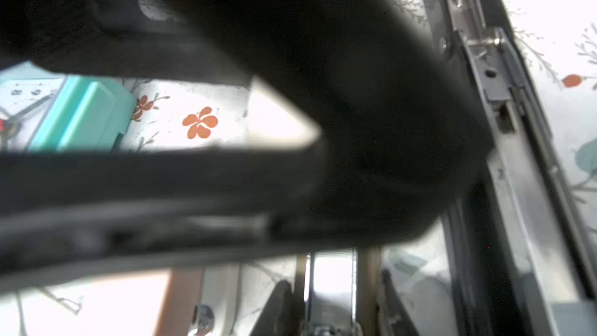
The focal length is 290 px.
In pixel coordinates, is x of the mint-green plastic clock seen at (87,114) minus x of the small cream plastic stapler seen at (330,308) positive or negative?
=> Negative.
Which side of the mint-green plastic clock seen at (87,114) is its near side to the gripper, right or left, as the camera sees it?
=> Right.
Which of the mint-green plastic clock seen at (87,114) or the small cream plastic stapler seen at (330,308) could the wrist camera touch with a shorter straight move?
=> The small cream plastic stapler.
